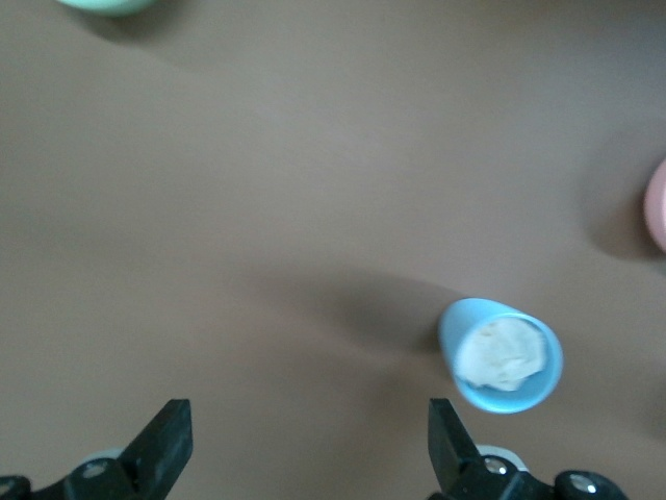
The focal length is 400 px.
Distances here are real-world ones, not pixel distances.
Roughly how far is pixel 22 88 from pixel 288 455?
0.450 meters

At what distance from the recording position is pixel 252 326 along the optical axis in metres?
0.407

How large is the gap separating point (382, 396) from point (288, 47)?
1.156 feet

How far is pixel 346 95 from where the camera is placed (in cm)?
37.7

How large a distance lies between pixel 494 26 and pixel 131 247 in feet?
1.326

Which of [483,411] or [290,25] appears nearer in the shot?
[290,25]

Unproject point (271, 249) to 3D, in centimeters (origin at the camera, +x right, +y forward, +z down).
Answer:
(-6.4, 39.7, -0.5)

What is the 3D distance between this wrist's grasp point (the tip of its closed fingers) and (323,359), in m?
0.250

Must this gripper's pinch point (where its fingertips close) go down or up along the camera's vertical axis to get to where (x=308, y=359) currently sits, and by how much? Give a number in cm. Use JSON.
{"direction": "down", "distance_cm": 4.5}

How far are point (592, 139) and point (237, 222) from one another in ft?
1.136

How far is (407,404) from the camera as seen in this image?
414 mm

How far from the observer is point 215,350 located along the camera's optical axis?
41.1 cm

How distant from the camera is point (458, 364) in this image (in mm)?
305

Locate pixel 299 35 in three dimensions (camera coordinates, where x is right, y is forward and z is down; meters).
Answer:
(-0.034, 0.371, -0.202)

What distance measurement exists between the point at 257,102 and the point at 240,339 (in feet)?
0.761

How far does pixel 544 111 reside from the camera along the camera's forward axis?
0.374 m

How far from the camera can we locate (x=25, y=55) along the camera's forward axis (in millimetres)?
379

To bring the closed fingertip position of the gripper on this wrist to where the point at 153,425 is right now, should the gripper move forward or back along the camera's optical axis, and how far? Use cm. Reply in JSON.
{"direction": "back", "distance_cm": 3.6}

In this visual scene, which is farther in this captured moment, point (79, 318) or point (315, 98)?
point (79, 318)

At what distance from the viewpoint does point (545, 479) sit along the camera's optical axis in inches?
16.53

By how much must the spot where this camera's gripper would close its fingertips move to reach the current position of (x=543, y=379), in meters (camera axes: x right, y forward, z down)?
(0.170, 0.145, 0.034)

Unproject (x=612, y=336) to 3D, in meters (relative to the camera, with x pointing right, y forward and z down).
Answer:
(0.276, 0.399, 0.082)

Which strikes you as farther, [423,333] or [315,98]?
[423,333]

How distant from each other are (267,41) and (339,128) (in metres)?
0.104

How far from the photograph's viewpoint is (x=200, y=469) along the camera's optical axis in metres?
0.429
